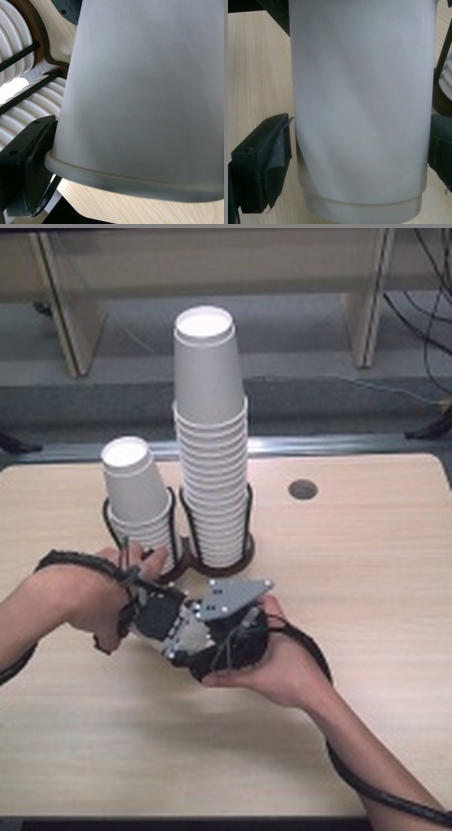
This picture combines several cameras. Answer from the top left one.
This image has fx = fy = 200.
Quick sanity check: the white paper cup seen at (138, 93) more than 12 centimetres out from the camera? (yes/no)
No.
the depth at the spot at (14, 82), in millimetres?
286
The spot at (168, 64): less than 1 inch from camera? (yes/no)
No.
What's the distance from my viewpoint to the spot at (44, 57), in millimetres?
223
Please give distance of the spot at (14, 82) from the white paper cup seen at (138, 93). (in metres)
0.270
